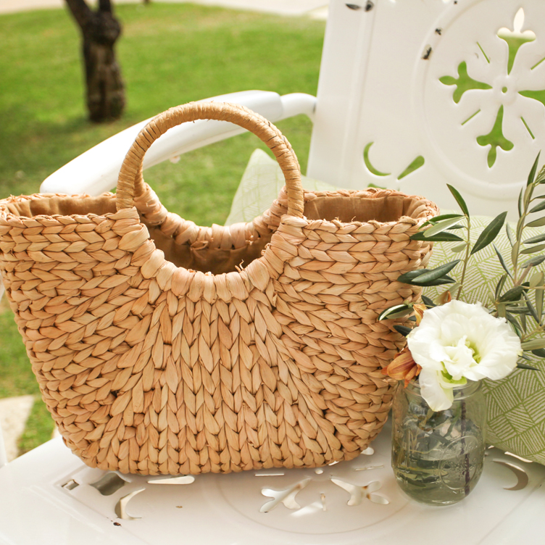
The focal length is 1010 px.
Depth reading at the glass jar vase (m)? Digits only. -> 0.899
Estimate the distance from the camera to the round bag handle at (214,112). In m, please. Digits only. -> 0.868
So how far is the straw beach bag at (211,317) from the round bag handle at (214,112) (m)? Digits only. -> 0.176
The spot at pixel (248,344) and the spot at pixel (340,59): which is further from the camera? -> spot at pixel (340,59)
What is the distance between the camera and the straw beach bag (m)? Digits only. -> 0.872
